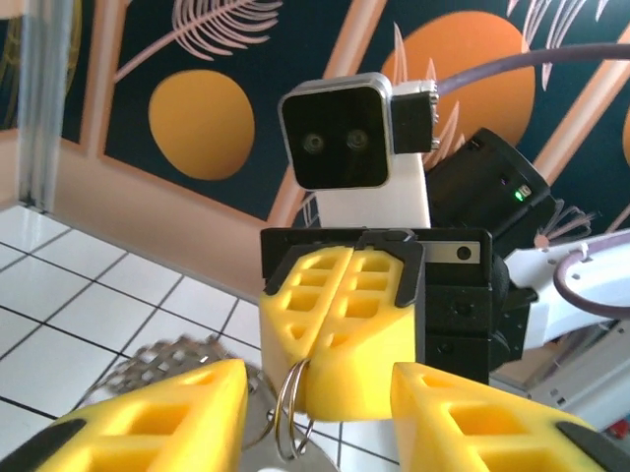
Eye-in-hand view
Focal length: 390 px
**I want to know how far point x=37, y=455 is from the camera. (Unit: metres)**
About 0.056 metres.

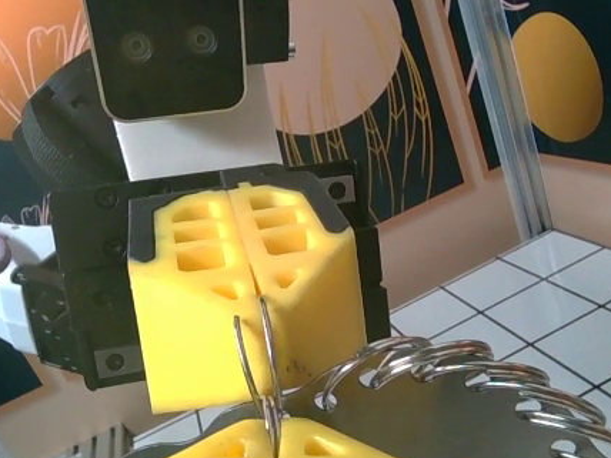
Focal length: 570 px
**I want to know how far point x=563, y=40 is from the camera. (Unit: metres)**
About 0.739 metres.

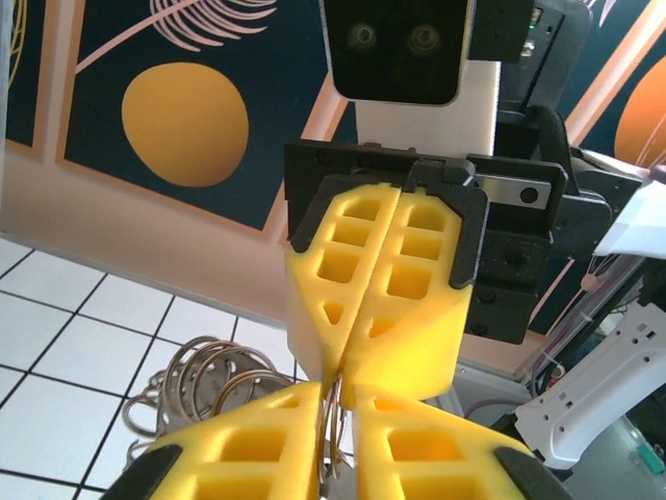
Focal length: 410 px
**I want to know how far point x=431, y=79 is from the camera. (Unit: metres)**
About 0.129 metres.

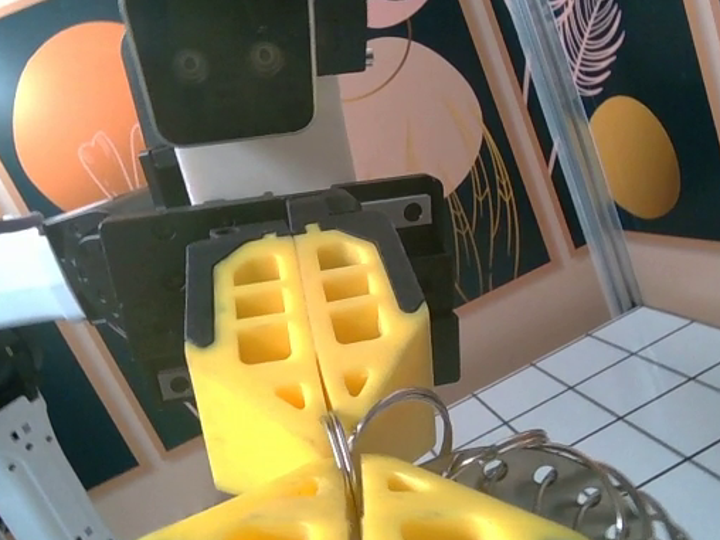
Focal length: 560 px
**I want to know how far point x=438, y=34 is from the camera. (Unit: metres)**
About 0.807 metres.

